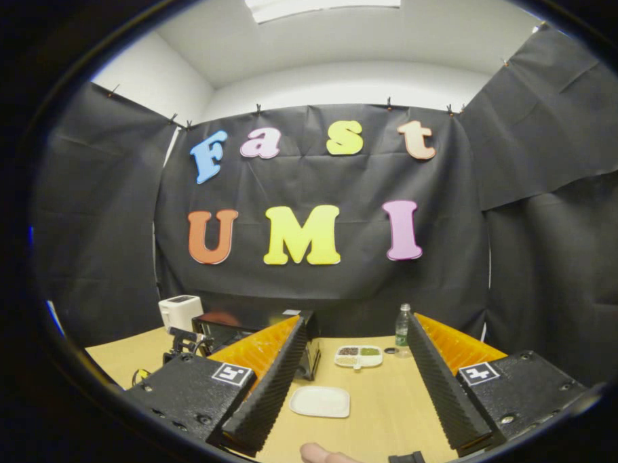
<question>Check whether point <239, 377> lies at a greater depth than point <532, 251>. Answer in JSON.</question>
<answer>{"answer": false}</answer>
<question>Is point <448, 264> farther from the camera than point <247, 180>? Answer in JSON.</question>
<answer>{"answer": false}</answer>
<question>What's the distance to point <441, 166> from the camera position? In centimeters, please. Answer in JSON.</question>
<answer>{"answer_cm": 88.6}</answer>
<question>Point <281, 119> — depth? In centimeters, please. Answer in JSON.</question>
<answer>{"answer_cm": 116.9}</answer>
